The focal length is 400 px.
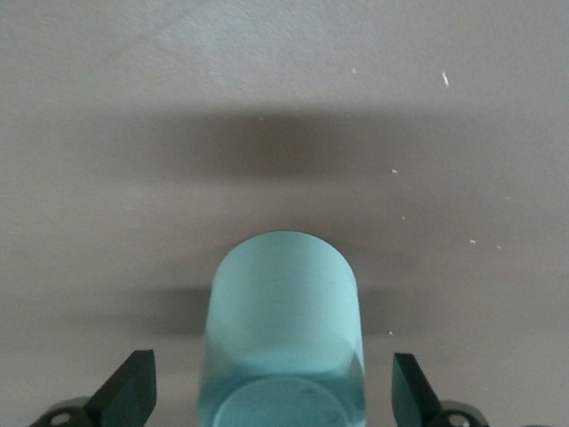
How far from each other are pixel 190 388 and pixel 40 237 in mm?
110

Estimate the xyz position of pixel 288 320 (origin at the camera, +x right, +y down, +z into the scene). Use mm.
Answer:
(1, 36, 137)

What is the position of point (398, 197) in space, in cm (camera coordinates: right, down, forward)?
(5.4, -0.8, 18.9)

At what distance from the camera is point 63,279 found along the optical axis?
0.664ft

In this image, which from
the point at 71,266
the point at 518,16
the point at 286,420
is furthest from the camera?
the point at 71,266

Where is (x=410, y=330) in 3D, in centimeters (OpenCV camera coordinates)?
(6.7, 6.3, 21.1)

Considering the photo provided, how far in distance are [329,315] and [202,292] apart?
81 mm

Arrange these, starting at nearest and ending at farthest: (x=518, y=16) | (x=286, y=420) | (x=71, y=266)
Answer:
(x=286, y=420)
(x=518, y=16)
(x=71, y=266)

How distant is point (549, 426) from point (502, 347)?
69 millimetres

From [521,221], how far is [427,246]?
1.88 inches

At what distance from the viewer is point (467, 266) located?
0.200m

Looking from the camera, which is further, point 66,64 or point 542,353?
point 542,353

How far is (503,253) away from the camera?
19.7 cm

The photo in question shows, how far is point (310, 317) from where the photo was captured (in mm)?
140

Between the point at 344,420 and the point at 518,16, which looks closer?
the point at 344,420

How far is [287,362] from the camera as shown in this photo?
11.9 centimetres

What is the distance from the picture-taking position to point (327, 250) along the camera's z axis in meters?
0.191

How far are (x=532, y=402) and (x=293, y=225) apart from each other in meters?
0.179

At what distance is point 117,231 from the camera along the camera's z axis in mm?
195

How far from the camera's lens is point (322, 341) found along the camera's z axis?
0.428 feet

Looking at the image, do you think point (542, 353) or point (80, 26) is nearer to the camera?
point (80, 26)

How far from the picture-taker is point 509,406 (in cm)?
22.8

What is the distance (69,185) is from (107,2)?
8.0cm
